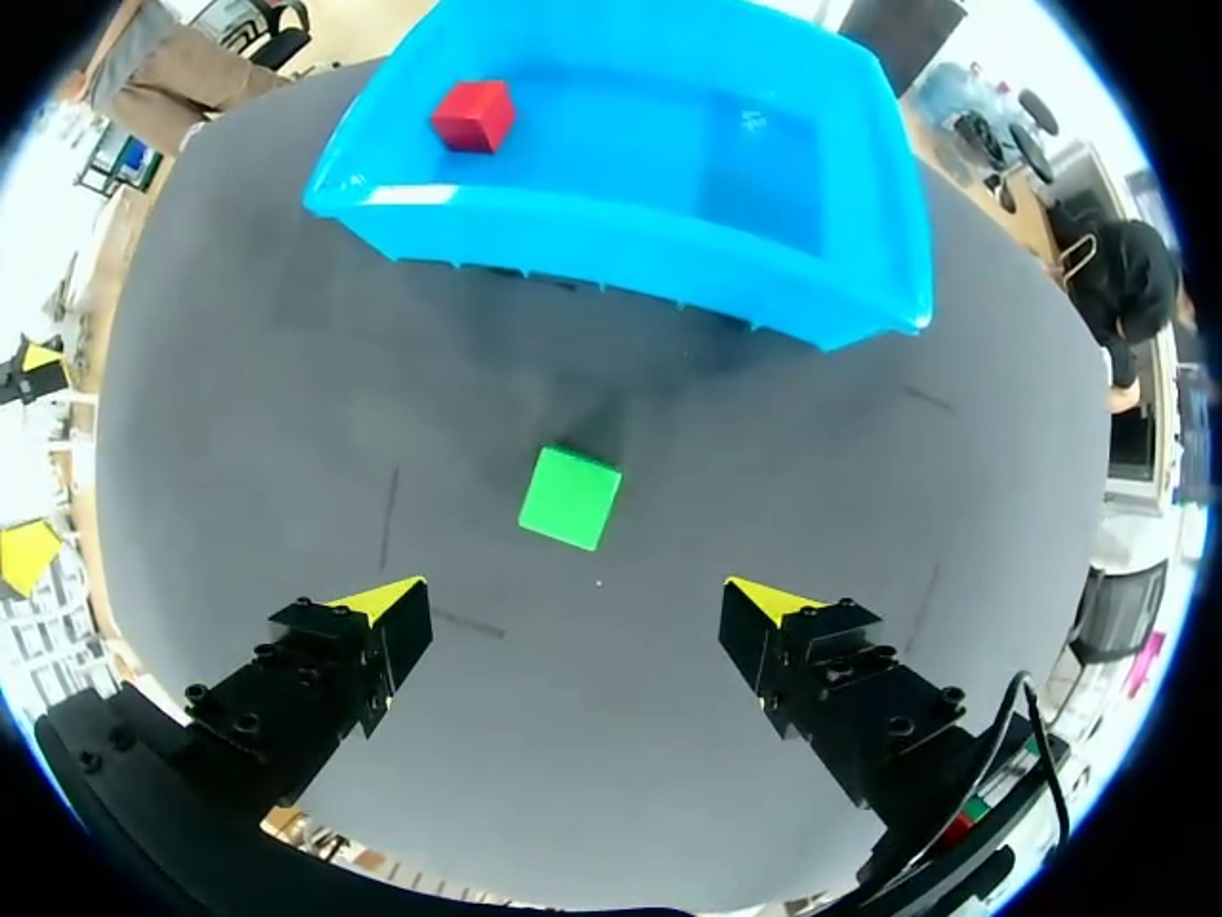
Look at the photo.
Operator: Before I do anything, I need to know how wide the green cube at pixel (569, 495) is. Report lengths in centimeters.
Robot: Just about 3.0 cm.
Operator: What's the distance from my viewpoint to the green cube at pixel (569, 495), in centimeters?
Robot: It's roughly 14.2 cm from the lens.
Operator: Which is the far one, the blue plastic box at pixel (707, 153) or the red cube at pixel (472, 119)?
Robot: The blue plastic box, by depth.
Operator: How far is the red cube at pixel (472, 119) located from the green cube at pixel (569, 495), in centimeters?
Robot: Around 17.5 cm.
